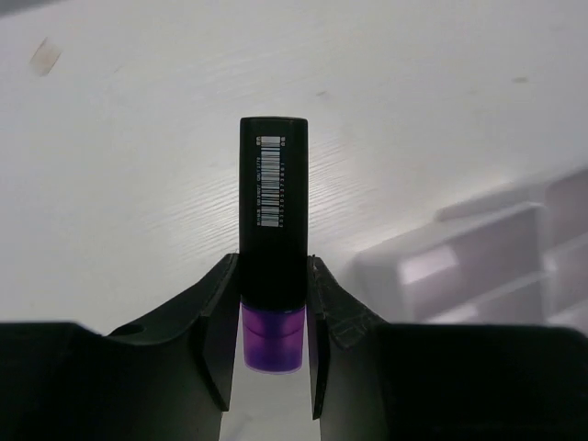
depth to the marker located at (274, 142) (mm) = 130
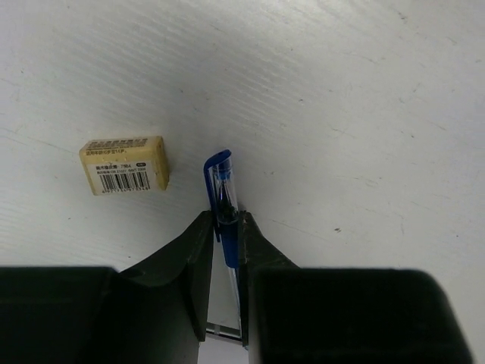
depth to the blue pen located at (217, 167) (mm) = 131
